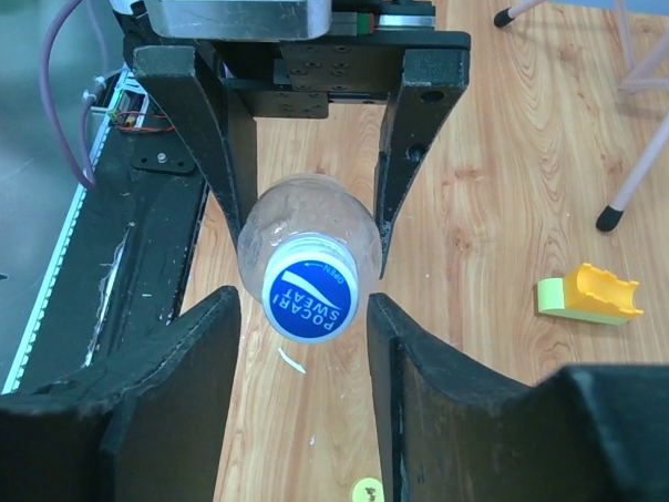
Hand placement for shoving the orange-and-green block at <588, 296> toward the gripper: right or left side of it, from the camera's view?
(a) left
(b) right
(b)
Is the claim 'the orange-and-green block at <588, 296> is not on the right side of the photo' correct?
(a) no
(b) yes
(a)
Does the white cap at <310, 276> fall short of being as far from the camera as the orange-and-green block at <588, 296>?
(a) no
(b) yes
(b)
